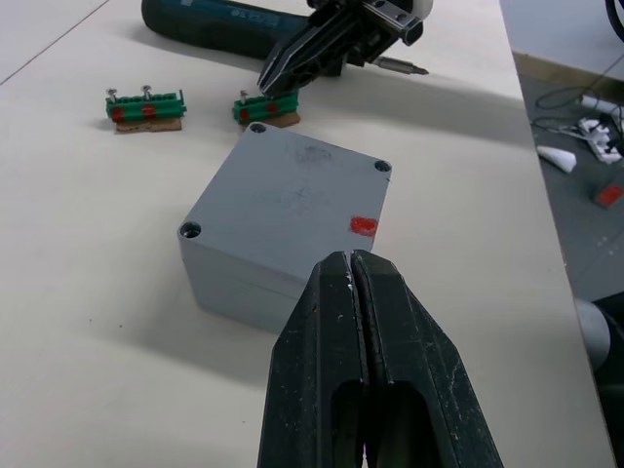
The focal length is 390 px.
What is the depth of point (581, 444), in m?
0.169
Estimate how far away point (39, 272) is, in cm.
18.0
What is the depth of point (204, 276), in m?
0.157
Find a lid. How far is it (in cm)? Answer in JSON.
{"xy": [293, 200], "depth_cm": 16.0}
